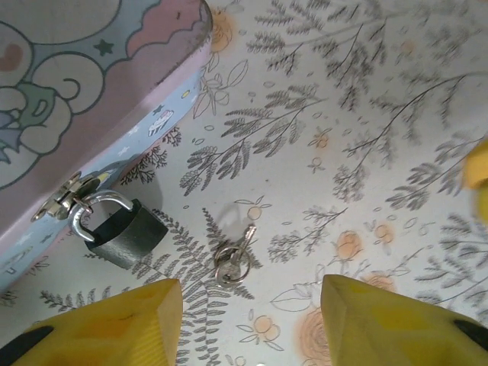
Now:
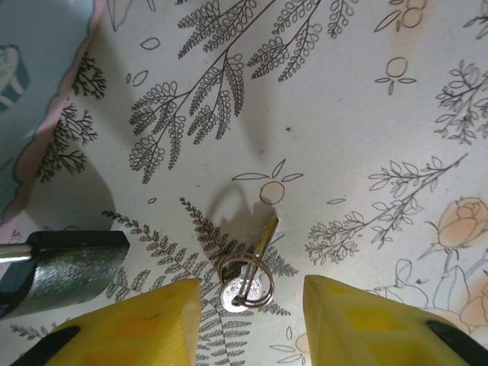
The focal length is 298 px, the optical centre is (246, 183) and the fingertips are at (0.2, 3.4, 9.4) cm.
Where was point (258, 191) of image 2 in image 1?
[246, 211]
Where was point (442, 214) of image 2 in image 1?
[338, 239]
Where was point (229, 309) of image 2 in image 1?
[217, 289]
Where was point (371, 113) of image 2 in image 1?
[305, 180]
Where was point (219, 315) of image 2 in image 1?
[207, 295]
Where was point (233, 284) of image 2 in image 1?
[224, 266]
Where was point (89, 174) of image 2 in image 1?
[153, 185]
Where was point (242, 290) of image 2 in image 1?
[229, 272]
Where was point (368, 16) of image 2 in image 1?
[305, 139]
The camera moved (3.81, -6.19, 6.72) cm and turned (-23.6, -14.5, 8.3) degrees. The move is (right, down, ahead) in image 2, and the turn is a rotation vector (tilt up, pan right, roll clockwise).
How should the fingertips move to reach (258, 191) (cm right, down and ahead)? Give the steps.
Same point in image 1: (246, 211)
Lens distortion: small
With the camera's turn undone = (246, 211) rotated by (23.6, 14.5, -8.3) degrees = (321, 77)
Disparity in y = 77 - 191 = -114 px
Pixels from centre = 77 - 183 = -106 px
Depth = (focal length · move down - pixels from centre · move ahead) / disparity = (298 · (-6.19) - (-106) · 6.72) / (-114) = (-1844.62 - (-712.32)) / (-114) = -1132.3 / (-114) = 9.9 cm
Right of the camera = (x - centre x) · depth / focal length = (258 - 246) · 9.9 / 298 = 0.4 cm
Down from the camera = (y - centre y) · depth / focal length = (191 - 183) · 9.9 / 298 = 0.3 cm
From the fingertips = (right, down, depth) - fingertips = (0.4, 0.3, 9.9) - (0.2, 3.4, 9.4) = (0.2, -3.1, 0.5) cm
Between the fingers? no
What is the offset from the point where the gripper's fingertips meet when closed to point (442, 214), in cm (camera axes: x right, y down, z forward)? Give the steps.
Same point in image 1: (338, 239)
Lens distortion: small
With the camera's turn undone = (338, 239) rotated by (23.6, 14.5, -8.3) degrees = (432, 91)
Disparity in y = 91 - 214 = -123 px
Pixels from centre = 91 - 183 = -92 px
Depth = (focal length · move down - pixels from centre · move ahead) / disparity = (298 · (-6.19) - (-92) · 6.72) / (-123) = (-1844.62 - (-618.24)) / (-123) = -1226.38 / (-123) = 10.0 cm
Right of the camera = (x - centre x) · depth / focal length = (442 - 246) · 10.0 / 298 = 6.6 cm
Down from the camera = (y - centre y) · depth / focal length = (214 - 183) · 10.0 / 298 = 1.0 cm
From the fingertips = (right, down, depth) - fingertips = (6.6, 1.0, 10.0) - (0.2, 3.4, 9.4) = (6.4, -2.4, 0.6) cm
Between the fingers? no
